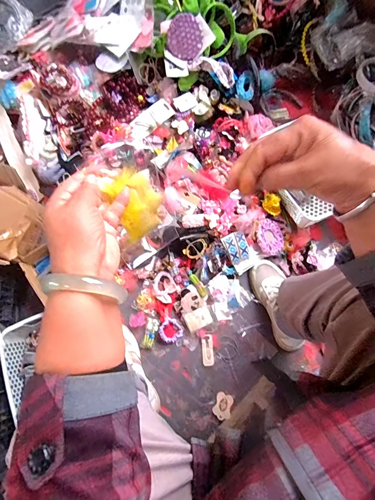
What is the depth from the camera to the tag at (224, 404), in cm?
69.0
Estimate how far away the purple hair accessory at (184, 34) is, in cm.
76.0
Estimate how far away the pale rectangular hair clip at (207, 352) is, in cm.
73.0
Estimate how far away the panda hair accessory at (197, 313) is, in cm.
73.6
